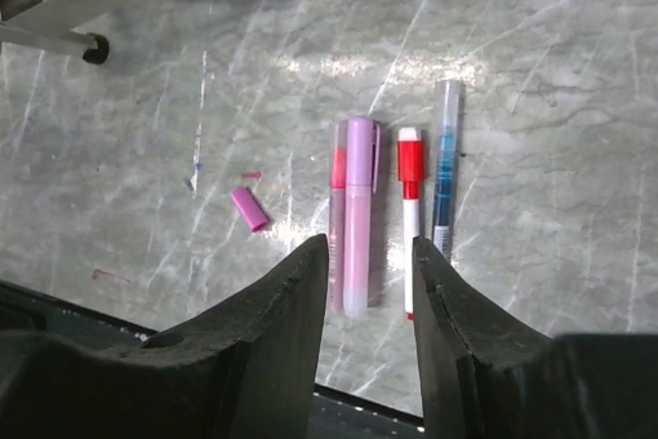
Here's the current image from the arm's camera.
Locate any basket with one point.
No basket visible.

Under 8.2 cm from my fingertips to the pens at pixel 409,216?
No.

